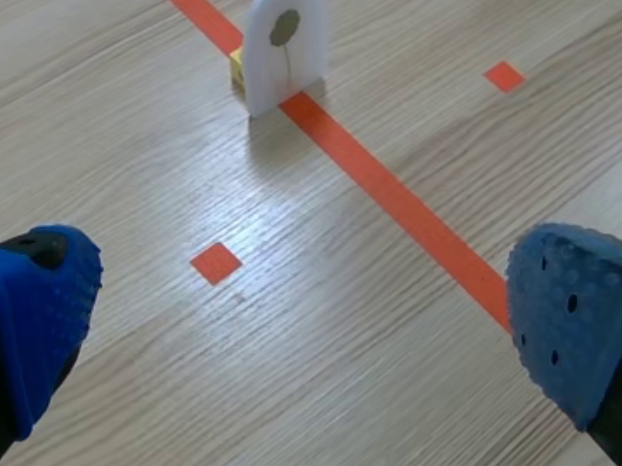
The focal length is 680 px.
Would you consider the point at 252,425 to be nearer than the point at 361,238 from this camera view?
Yes

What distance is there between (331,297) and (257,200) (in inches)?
2.80

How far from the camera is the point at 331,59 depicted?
0.437 metres

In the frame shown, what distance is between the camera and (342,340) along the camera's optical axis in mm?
338

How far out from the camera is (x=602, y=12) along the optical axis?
46.7 cm

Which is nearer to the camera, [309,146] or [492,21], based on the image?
[309,146]

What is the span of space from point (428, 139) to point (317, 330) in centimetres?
13.8

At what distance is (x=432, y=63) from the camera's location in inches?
17.22

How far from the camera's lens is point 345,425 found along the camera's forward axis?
31.6cm

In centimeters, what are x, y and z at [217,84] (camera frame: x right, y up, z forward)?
(-5.9, 9.3, 42.2)

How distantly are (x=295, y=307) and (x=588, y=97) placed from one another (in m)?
0.228

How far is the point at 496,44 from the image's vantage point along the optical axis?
0.449 meters

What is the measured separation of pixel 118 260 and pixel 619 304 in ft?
0.970

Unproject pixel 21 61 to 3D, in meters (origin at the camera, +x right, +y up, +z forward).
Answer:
(-0.188, 0.112, 0.426)

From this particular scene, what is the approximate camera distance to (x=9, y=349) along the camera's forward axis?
9.5cm

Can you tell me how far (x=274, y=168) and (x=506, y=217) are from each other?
13.0 centimetres

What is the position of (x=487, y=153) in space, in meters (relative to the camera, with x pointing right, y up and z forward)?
(0.101, 0.046, 0.402)

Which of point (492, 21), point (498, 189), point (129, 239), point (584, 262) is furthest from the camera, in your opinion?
point (492, 21)

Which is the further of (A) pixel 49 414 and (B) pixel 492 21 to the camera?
(B) pixel 492 21

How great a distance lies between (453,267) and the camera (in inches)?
14.23

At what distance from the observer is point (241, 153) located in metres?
0.394

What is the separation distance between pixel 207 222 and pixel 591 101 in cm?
24.5

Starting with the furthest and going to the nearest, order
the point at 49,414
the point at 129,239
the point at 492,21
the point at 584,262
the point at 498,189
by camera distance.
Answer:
1. the point at 492,21
2. the point at 498,189
3. the point at 129,239
4. the point at 49,414
5. the point at 584,262
